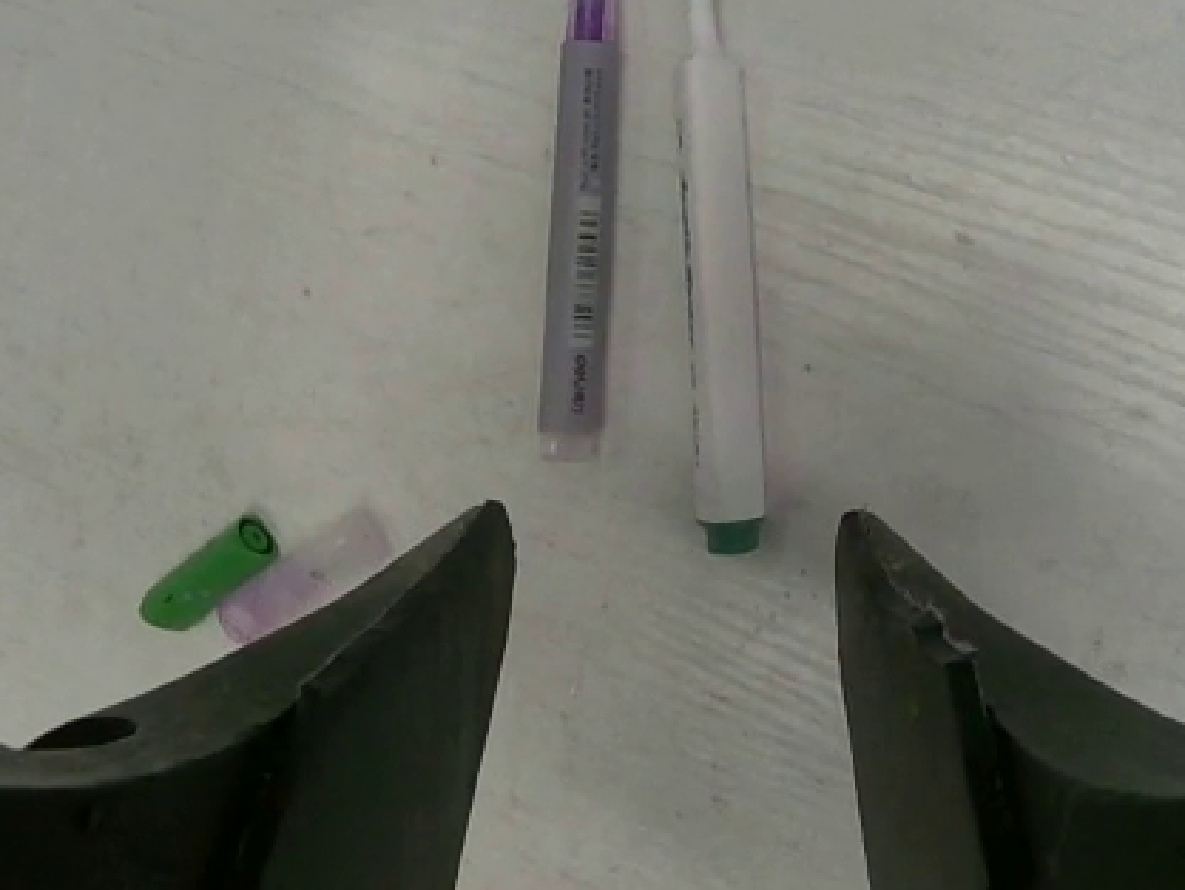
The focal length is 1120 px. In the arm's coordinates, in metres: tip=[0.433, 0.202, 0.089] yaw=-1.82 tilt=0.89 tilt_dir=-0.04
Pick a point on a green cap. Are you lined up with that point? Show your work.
Green cap: pixel (726, 538)
Going straight down, the gripper lands at: (767, 496)
Gap right in the picture ≈ -0.007 m
Gap up in the picture ≈ -0.008 m
Picture right, in the arm's axes = (cos(yaw), sin(yaw)) = (cos(-1.82), sin(-1.82)) = (-0.247, -0.969)
Picture up, in the arm's axes = (-sin(yaw), cos(yaw)) = (0.969, -0.247)
Move = gap right × picture right + gap up × picture up = -0.007 × (-0.247, -0.969) + (-0.008) × (0.969, -0.247) = (-0.006, 0.009) m
Target = tip + move = (0.433, 0.202) + (-0.006, 0.009) = (0.427, 0.211) m
Length of the move = √((-0.006)² + 0.009²) = 0.011 m
Lined up (within 0.02 m)? 0.011 < 0.02, so yes
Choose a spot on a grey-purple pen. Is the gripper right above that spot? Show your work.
Grey-purple pen: pixel (575, 362)
Going straight down, the gripper lands at: (767, 496)
Gap right in the picture ≈ -0.037 m
Gap up in the picture ≈ 0.026 m
Picture right, in the arm's axes = (cos(yaw), sin(yaw)) = (cos(-1.82), sin(-1.82)) = (-0.247, -0.969)
Picture up, in the arm's axes = (-sin(yaw), cos(yaw)) = (0.969, -0.247)
Move = gap right × picture right + gap up × picture up = -0.037 × (-0.247, -0.969) + 0.026 × (0.969, -0.247) = (0.034, 0.029) m
Target = tip + move = (0.433, 0.202) + (0.034, 0.029) = (0.467, 0.231) m
Length of the move = √(0.034² + 0.029²) = 0.045 m
Lined up (within 0.02 m)? 0.045 ≥ 0.02, so no
